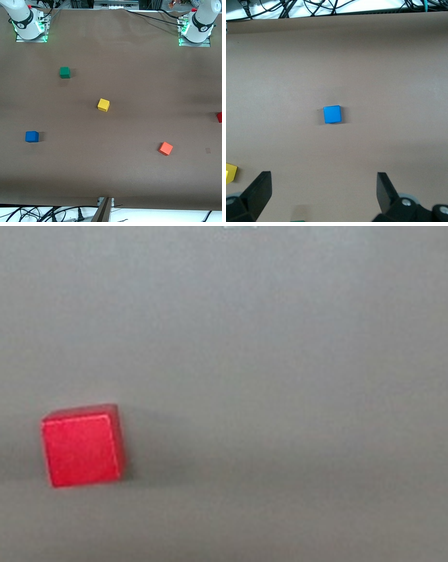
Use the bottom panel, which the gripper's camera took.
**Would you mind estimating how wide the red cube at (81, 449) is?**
0.056 m

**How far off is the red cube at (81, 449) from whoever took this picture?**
0.522 m

